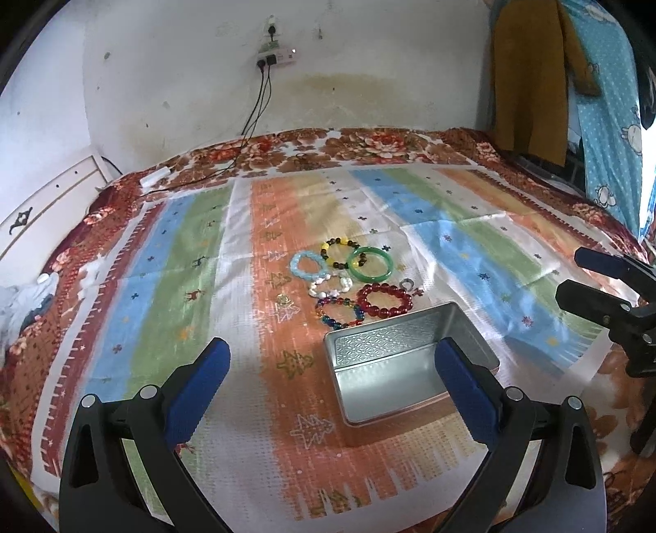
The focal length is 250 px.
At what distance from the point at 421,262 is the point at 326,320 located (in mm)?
198

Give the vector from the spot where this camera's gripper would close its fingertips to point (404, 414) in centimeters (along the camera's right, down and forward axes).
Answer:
(5.3, 7.1, 2.9)

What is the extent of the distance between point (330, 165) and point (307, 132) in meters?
0.285

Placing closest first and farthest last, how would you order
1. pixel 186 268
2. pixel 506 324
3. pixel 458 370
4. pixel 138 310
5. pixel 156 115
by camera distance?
pixel 458 370 → pixel 506 324 → pixel 138 310 → pixel 186 268 → pixel 156 115

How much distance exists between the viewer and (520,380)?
0.210 metres

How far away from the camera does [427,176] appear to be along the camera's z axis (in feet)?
2.518

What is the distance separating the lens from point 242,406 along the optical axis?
0.219 m

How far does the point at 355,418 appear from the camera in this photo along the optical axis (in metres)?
0.209

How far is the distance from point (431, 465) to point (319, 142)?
1065 millimetres

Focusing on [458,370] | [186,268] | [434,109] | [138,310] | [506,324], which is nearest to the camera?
[458,370]

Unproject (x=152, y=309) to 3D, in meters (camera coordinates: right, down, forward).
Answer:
(-0.285, 0.061, 0.322)

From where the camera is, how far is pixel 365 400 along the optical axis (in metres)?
0.225

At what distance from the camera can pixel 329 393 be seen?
9.39 inches

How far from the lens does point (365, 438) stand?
0.575 ft

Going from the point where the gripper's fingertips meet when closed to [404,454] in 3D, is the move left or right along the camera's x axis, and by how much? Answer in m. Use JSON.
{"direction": "right", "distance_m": 0.065}

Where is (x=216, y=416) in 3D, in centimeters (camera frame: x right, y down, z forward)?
(-11.8, 14.8, 20.6)

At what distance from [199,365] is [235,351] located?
209 mm

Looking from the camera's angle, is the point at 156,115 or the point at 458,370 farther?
the point at 156,115

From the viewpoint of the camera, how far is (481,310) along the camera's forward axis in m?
0.313

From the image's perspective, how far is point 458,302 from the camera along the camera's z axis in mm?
324

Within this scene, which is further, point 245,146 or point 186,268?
point 245,146

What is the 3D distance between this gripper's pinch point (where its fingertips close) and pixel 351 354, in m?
0.126

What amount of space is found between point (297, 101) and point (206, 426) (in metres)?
1.141

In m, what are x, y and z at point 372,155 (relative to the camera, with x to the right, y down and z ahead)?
(0.159, -0.456, 0.912)

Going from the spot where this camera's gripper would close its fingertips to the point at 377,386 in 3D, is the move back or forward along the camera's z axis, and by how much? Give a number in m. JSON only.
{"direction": "forward", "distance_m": 0.108}

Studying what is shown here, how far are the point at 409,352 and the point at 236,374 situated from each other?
0.196 metres

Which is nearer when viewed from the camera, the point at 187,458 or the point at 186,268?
the point at 187,458
